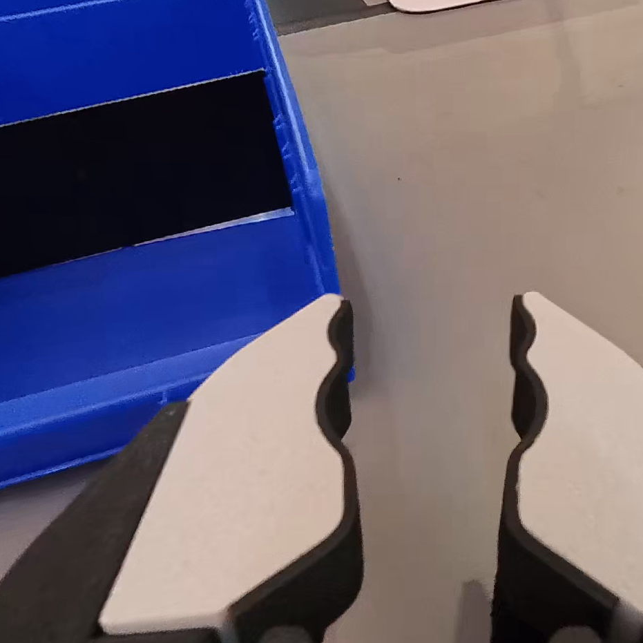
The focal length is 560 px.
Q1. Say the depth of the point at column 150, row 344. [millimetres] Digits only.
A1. 284

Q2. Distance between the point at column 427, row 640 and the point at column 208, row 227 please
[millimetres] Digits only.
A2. 244

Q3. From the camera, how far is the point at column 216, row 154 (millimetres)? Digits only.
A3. 302

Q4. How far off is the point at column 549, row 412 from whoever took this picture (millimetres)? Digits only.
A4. 84

